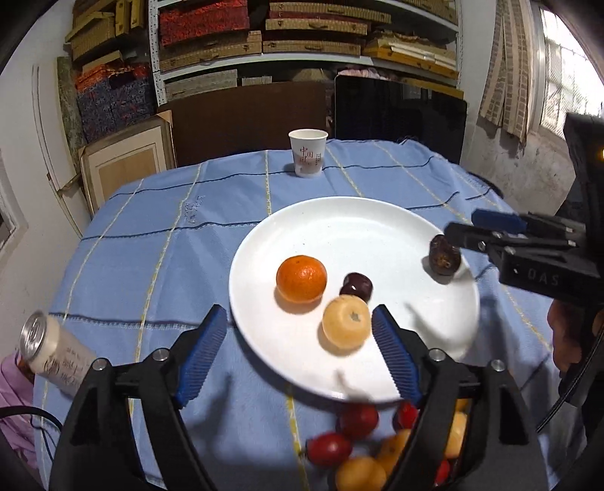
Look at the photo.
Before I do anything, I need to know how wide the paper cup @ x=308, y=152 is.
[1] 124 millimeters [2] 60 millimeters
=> [2]
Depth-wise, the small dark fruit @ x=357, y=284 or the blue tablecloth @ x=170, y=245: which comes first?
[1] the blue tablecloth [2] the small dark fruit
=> [2]
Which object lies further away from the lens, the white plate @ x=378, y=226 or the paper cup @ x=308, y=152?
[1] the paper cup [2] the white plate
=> [1]
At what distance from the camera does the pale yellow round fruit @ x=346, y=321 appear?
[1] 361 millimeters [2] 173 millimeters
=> [2]
